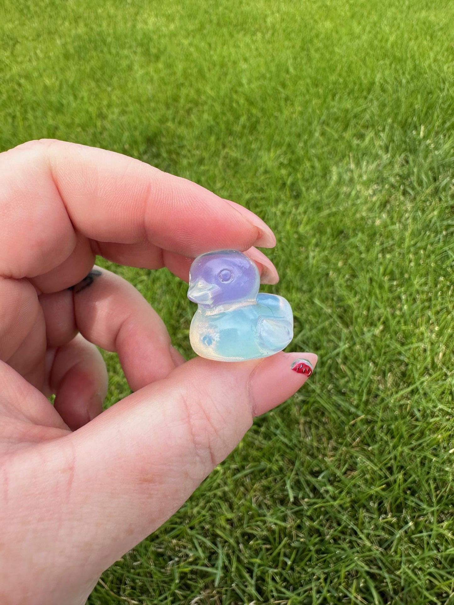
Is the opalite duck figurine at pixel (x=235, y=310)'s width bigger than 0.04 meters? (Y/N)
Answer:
N
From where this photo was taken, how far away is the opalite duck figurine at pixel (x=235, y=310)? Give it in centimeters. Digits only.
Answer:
13.7
